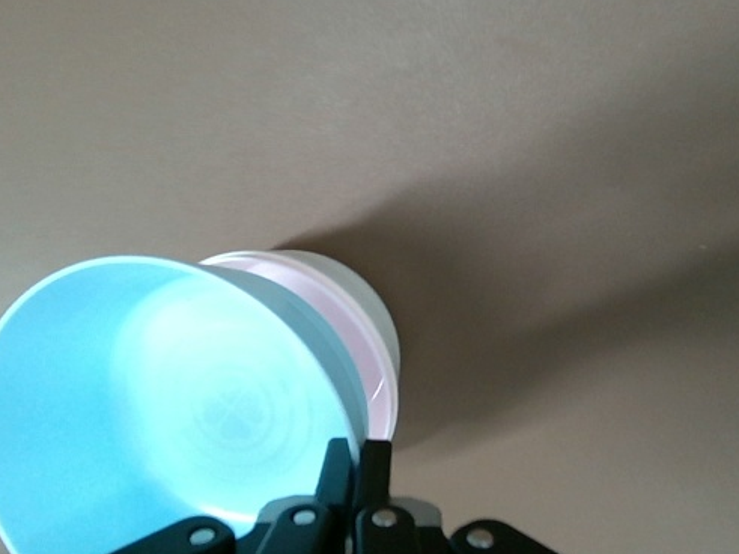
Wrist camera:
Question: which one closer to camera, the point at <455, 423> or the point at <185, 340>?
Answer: The point at <185, 340>.

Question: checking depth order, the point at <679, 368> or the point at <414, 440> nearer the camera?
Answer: The point at <679, 368>.

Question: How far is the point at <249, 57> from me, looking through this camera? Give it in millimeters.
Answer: 266 millimeters.

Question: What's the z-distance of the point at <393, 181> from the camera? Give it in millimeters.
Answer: 261 millimeters.

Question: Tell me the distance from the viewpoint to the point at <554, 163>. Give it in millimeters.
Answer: 236 millimeters.

